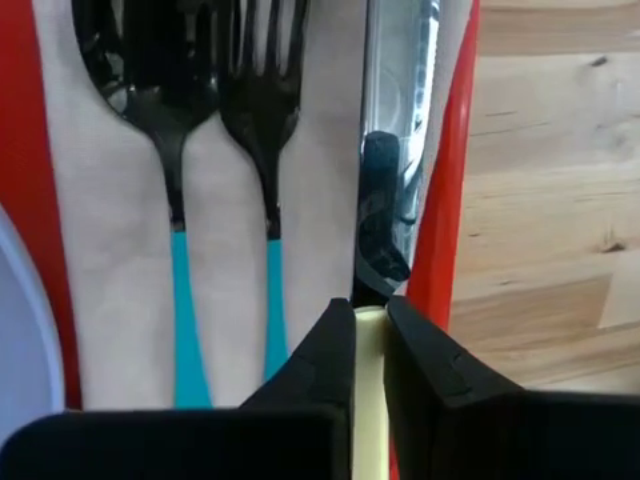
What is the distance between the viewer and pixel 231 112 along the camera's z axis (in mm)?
136

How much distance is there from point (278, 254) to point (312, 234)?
0.015 m

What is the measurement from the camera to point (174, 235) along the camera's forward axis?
151 mm

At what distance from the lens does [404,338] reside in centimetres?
7.9

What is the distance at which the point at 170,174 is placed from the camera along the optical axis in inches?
5.62

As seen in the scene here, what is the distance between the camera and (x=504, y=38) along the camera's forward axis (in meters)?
0.156

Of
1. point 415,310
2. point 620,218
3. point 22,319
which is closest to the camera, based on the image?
point 415,310

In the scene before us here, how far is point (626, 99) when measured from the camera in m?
0.180

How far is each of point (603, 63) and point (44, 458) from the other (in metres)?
0.212

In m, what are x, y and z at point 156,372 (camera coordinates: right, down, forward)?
(-0.064, 0.052, 0.169)

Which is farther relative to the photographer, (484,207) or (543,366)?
(543,366)

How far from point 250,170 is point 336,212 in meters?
0.035

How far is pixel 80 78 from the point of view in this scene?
126mm

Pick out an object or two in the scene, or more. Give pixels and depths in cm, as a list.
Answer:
- napkin [330, 200]: 15.6 cm
- knife [396, 159]: 9.3 cm
- fork [270, 147]: 14.3 cm

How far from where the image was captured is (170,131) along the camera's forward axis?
5.39 inches

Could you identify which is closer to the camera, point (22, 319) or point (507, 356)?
point (22, 319)

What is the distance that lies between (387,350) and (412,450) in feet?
0.069

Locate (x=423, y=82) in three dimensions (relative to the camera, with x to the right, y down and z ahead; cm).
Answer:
(2.2, -3.3, 9.0)
